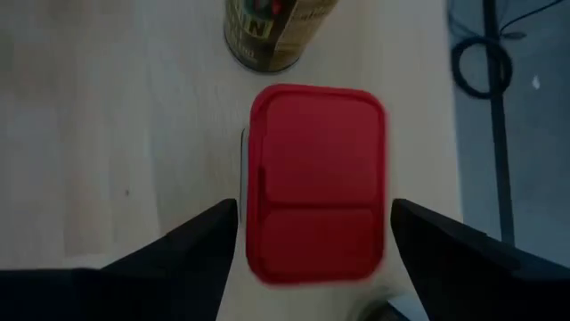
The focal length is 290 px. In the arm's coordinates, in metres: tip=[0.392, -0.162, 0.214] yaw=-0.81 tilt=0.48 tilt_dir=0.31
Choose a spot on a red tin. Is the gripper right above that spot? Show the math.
Red tin: pixel (317, 178)
Going straight down, the gripper lands at: (316, 211)
Offset right in the picture ≈ -0.005 m
Offset up in the picture ≈ 0.013 m
Picture right, in the arm's axes = (cos(yaw), sin(yaw)) = (cos(-0.81), sin(-0.81)) = (0.689, -0.724)
Picture up, in the arm's axes = (-sin(yaw), cos(yaw)) = (0.724, 0.689)
Move = offset right × picture right + offset up × picture up = -0.005 × (0.689, -0.724) + 0.013 × (0.724, 0.689) = (0.006, 0.013) m
Goal = tip + move = (0.392, -0.162) + (0.006, 0.013) = (0.398, -0.149) m
Distance to move = √(0.006² + 0.013²) = 0.014 m
Lined up (within 0.02 m)? 0.014 < 0.02, so yes
